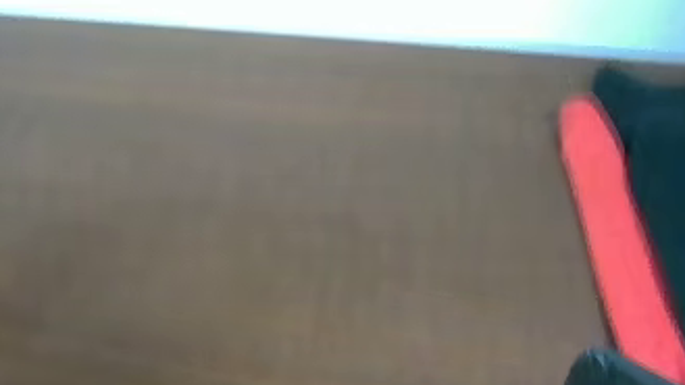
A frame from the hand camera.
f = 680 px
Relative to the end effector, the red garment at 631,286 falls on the right.
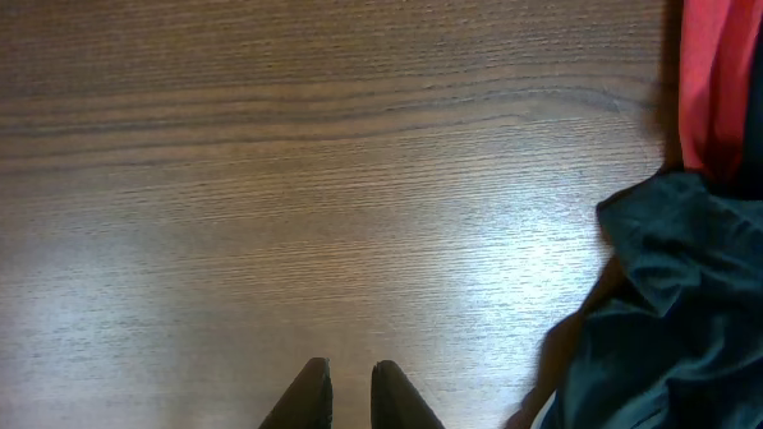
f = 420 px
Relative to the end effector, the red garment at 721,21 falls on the right.
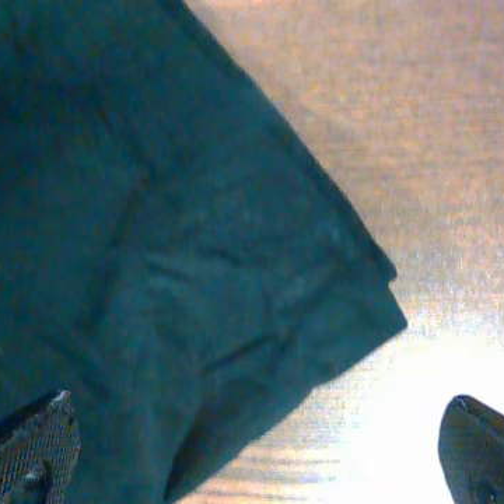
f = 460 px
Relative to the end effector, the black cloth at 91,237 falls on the left.
